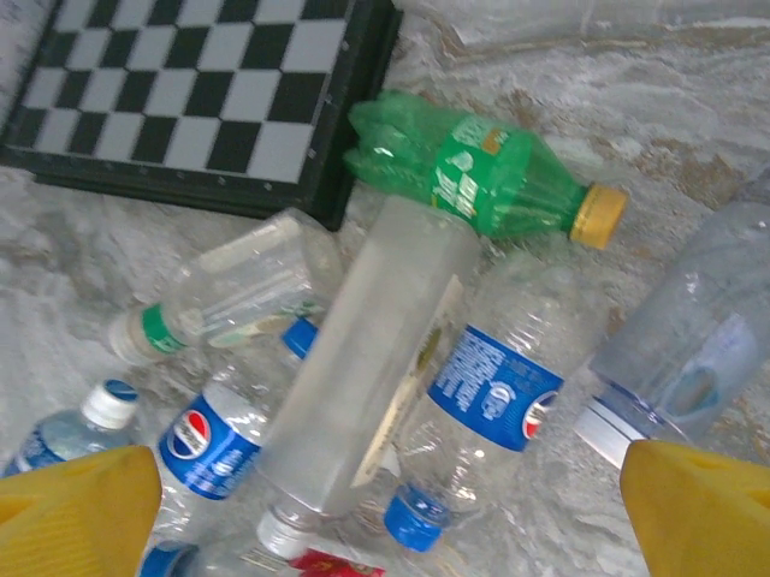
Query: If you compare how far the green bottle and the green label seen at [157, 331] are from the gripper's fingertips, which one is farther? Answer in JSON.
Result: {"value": "green label"}
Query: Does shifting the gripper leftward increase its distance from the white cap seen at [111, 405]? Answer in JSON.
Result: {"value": false}
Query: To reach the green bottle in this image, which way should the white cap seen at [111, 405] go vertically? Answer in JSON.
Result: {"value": "up"}
